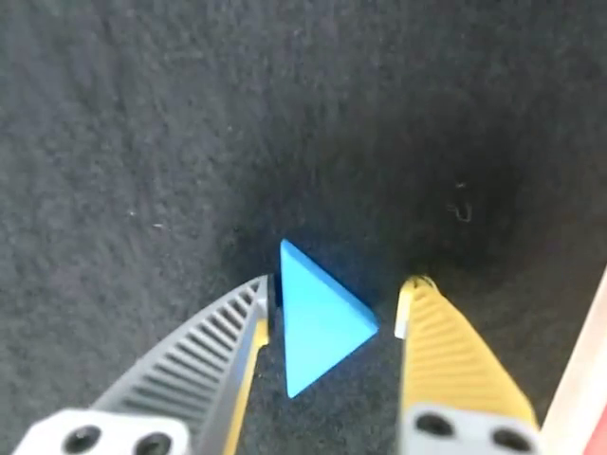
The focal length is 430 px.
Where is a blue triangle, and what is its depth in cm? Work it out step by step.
Location: (318, 318)
Edges: (283, 318), (373, 314)
Size in the image = √((373 - 283)² + (318 - 314)²) = 90 px
True size ≈ 2.4 cm
Distance from the camera = focal length · true size / size in the image = 430 · 2.4 / 90 = 11.5 cm
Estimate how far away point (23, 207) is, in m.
0.103
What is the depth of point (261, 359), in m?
0.120
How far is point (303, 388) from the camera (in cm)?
11.8
